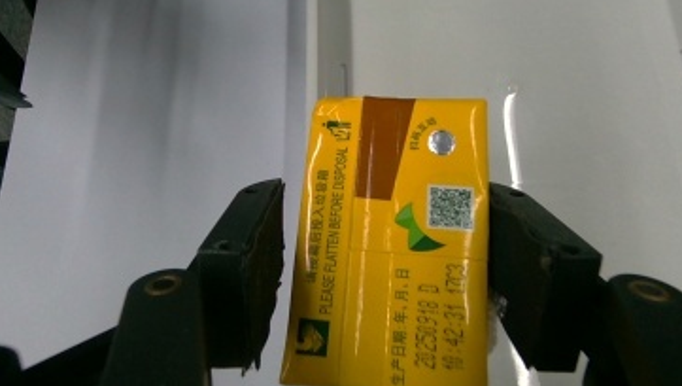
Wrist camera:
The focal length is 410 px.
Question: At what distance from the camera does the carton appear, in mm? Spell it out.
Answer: eighty-six millimetres

